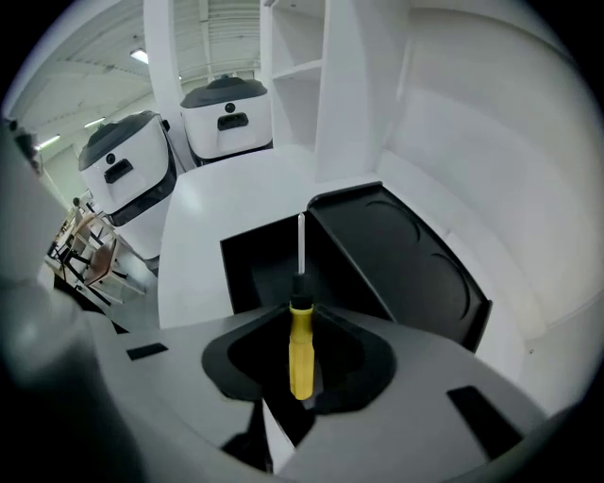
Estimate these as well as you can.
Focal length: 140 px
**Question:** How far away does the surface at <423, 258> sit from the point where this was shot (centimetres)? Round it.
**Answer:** 14 cm.

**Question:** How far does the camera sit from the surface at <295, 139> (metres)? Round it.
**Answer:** 0.47 m.

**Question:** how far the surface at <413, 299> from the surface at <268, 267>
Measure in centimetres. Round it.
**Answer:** 17 cm.

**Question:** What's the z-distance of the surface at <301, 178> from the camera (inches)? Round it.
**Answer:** 14 in.

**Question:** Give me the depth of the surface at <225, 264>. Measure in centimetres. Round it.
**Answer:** 13 cm.

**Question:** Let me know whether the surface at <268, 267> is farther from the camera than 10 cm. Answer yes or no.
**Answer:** Yes.

